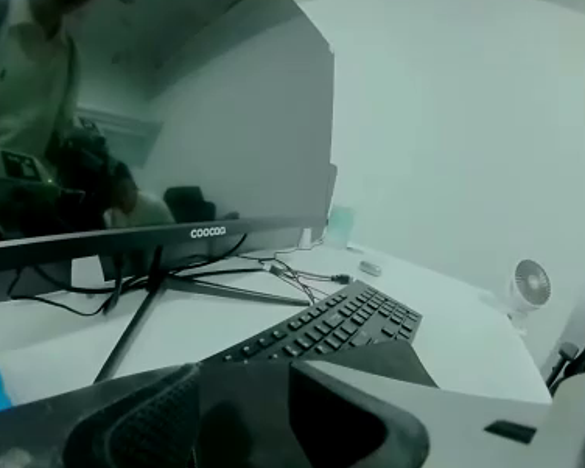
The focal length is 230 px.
[request] the depth at the spot at (346, 117)?
[reply] 86.2 cm
[request] Seen from the camera, which is farther off, the spot at (100, 355) or the spot at (266, 95)?
[reply] the spot at (266, 95)
[request] How far is the spot at (311, 50) from where the picture was taken?
[reply] 34.6 cm
[request] Are the camera and the spot at (237, 202) separated by more than 13 cm? Yes or no?
[reply] yes
[request] Please compare the spot at (204, 249) and the spot at (134, 66) and say which is nearer to the camera.
[reply] the spot at (134, 66)
[request] I want to know how far the spot at (237, 202) is from the spot at (266, 95).
[reply] 13.6 cm
